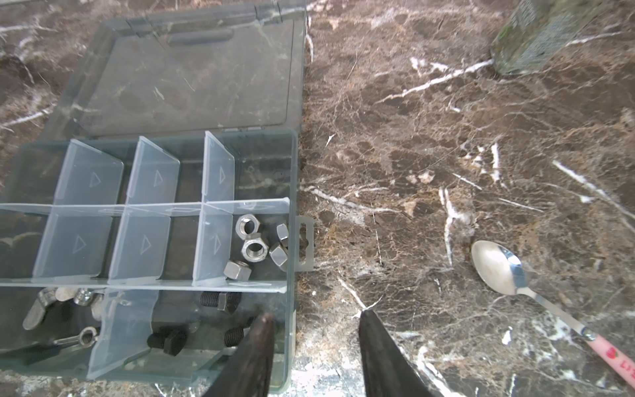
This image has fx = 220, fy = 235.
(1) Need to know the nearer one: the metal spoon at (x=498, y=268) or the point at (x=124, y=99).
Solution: the metal spoon at (x=498, y=268)
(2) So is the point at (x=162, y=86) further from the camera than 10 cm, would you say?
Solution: yes
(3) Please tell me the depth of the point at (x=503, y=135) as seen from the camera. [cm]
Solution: 23.5 cm
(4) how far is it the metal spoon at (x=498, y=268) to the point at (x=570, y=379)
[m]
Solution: 0.095 m
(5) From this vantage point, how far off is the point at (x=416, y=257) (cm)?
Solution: 21.5 cm
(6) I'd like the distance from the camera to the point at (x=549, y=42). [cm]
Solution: 21.0 cm
